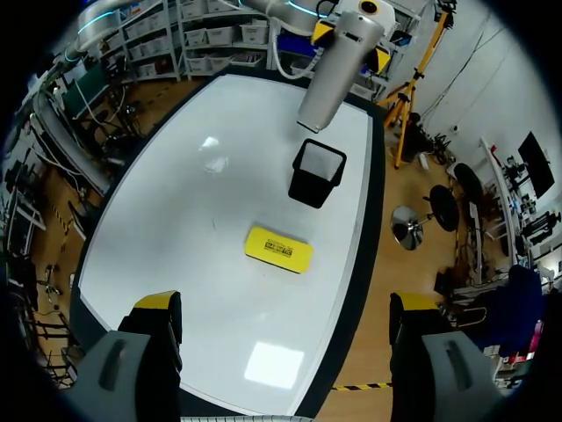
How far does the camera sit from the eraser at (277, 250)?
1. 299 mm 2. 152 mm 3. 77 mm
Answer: 1. 299 mm
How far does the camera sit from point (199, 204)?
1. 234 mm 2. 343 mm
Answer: 2. 343 mm
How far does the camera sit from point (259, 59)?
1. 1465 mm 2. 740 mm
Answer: 1. 1465 mm
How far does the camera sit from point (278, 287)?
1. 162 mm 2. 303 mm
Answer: 2. 303 mm
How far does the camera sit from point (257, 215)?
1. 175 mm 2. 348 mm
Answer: 2. 348 mm
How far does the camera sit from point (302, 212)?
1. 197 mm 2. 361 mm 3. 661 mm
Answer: 2. 361 mm
